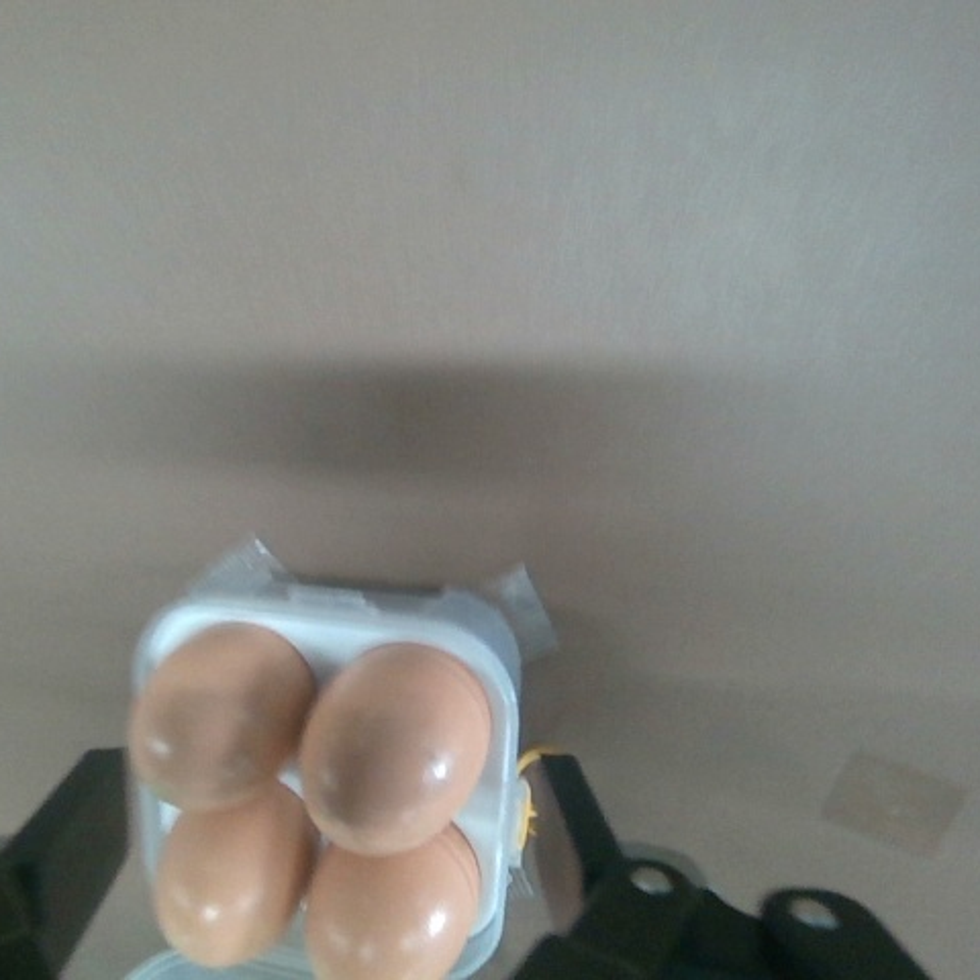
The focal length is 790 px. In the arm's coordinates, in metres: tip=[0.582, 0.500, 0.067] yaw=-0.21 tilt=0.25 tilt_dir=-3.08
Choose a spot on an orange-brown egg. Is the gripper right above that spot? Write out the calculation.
Orange-brown egg: pixel (393, 917)
Spot straight below the gripper: (341, 775)
Gap right in the image ≈ 0.007 m
Gap up in the image ≈ -0.043 m
Image right, in the arm's axes = (cos(yaw), sin(yaw)) = (cos(-0.21), sin(-0.21)) = (0.978, -0.208)
Image up, in the arm's axes = (-sin(yaw), cos(yaw)) = (0.208, 0.978)
Move = gap right × image right + gap up × image up = 0.007 × (0.978, -0.208) + (-0.043) × (0.208, 0.978) = (-0.002, -0.044) m
Target = tip + move = (0.582, 0.500) + (-0.002, -0.044) = (0.580, 0.456) m
Length of the move = √((-0.002)² + (-0.044)²) = 0.044 m
Lined up (within 0.02 m)? 0.044 ≥ 0.02, so no
